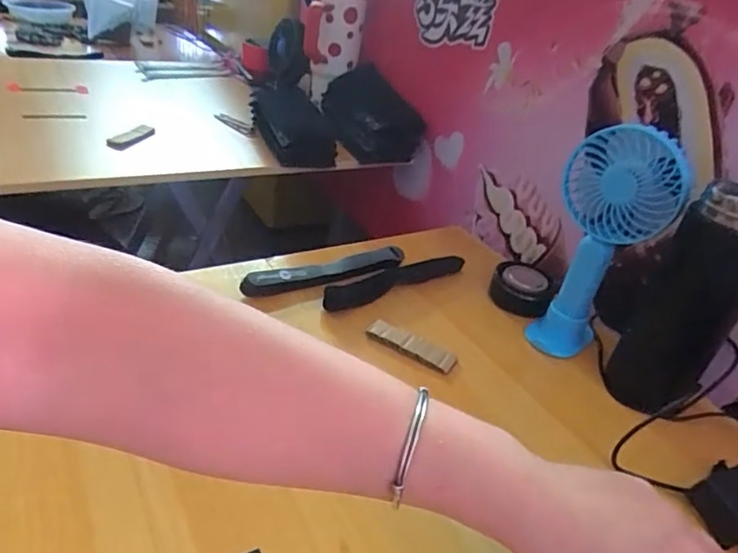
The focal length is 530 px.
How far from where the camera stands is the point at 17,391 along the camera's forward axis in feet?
0.648

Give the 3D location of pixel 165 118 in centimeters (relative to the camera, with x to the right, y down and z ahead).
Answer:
(-40.0, -31.0, 102.0)

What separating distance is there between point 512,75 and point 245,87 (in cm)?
65.6

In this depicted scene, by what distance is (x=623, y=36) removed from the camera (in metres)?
0.649

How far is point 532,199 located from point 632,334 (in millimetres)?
250

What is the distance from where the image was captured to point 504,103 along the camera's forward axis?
0.814m

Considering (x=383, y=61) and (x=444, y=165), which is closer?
(x=444, y=165)

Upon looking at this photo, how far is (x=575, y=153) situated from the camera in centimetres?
53.7

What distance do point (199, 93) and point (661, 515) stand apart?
3.713 feet

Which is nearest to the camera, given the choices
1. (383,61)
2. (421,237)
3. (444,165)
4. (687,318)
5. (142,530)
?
(142,530)

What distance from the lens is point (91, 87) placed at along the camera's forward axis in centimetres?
116.3

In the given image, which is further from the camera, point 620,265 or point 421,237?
point 421,237

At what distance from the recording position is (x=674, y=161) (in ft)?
1.633

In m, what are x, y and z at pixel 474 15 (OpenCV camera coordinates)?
(0.168, -0.418, 0.863)

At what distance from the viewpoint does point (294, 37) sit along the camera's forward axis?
1.164 meters

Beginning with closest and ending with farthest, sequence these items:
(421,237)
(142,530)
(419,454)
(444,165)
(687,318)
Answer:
(419,454) → (142,530) → (687,318) → (421,237) → (444,165)

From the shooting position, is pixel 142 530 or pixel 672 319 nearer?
pixel 142 530

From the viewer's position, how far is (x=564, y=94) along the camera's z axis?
710 millimetres

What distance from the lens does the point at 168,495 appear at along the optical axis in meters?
0.339

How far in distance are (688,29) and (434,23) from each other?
45.0 centimetres

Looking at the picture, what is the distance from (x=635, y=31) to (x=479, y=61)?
10.15 inches

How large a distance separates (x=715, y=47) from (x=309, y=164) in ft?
1.760

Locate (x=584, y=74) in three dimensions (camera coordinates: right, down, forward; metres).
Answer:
(0.263, -0.248, 0.669)
